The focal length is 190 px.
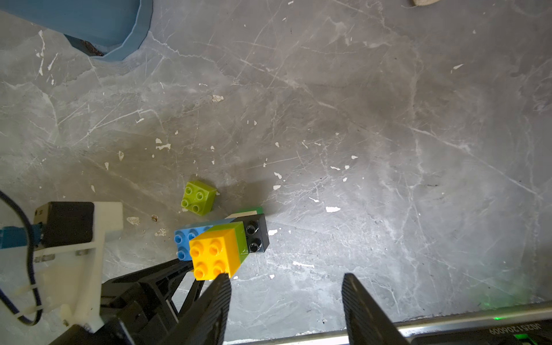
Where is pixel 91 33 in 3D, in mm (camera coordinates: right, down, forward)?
(-222, -151, 224)

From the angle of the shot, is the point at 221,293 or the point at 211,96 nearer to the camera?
the point at 221,293

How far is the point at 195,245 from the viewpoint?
15.3 cm

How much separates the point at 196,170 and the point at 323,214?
0.576 ft

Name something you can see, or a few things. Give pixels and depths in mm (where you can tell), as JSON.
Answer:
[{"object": "dark green brick", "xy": [256, 210]}, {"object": "long blue brick", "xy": [183, 239], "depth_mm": 195}, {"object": "black brick", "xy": [257, 236], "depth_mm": 189}, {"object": "yellow brick", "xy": [213, 254], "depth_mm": 150}]

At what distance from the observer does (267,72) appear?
23.5cm

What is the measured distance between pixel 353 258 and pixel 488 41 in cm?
25.3

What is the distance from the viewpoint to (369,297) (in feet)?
0.248

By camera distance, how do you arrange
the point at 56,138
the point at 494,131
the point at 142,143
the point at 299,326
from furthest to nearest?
the point at 56,138 > the point at 142,143 > the point at 299,326 > the point at 494,131

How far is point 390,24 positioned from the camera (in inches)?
8.19

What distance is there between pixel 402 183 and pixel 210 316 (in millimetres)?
218

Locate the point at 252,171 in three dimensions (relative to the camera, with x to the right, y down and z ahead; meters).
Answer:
(-0.038, -0.002, 0.245)

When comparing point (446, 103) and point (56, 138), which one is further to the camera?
point (56, 138)

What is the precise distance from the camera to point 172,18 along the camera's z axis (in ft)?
0.834

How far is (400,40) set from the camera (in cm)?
20.7

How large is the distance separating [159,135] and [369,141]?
27.4cm

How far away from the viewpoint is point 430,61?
0.203 metres

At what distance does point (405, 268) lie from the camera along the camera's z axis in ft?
0.717
